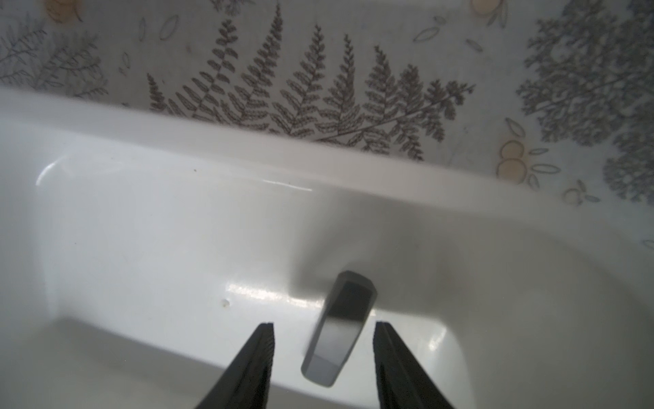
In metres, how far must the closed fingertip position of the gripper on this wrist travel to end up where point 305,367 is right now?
0.036

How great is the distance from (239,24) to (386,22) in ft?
0.200

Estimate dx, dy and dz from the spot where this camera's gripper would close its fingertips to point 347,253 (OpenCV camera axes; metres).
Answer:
(0.010, -0.030, 0.009)

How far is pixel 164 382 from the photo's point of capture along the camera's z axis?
5.25 inches

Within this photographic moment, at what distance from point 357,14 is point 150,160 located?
0.111 m

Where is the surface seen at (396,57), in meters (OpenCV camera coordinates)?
(0.029, -0.054, 0.091)

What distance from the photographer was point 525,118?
8.8 cm

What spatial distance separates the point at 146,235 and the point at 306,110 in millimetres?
100

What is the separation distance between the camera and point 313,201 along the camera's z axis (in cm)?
10.2

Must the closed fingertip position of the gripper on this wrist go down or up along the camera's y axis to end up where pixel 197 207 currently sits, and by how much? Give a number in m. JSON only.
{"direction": "up", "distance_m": 0.049}

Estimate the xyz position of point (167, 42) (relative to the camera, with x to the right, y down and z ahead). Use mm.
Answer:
(-71, -68, 103)

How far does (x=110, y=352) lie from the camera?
136mm

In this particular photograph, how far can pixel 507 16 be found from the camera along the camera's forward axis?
0.084 m

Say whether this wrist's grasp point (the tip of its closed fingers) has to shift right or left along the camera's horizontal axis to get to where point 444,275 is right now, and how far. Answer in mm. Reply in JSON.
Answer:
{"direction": "right", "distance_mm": 53}

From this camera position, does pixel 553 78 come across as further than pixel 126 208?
No

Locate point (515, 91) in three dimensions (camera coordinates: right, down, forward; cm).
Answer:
(7.3, -4.0, 8.7)

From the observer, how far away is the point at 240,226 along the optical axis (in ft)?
0.359

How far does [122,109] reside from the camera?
0.364 ft

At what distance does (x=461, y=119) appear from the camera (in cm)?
9.1

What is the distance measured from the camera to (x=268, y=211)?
0.348 ft

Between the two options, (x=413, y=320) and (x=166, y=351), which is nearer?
(x=413, y=320)

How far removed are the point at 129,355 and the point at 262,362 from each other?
11.2 centimetres

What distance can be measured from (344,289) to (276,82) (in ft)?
0.295

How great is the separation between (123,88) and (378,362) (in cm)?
16.3
